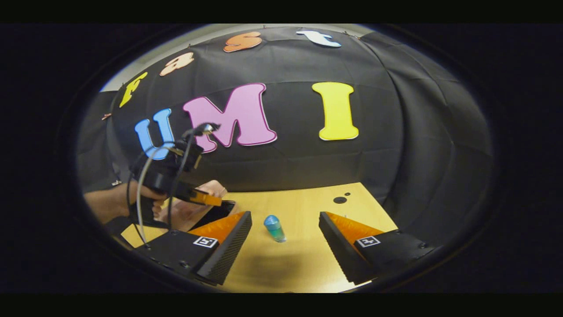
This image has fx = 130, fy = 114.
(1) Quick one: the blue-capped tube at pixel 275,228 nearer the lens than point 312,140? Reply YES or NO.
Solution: YES
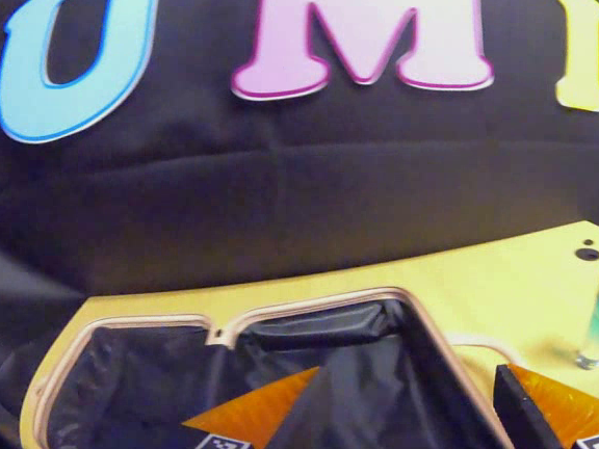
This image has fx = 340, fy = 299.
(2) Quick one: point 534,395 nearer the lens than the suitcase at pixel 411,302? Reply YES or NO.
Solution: YES
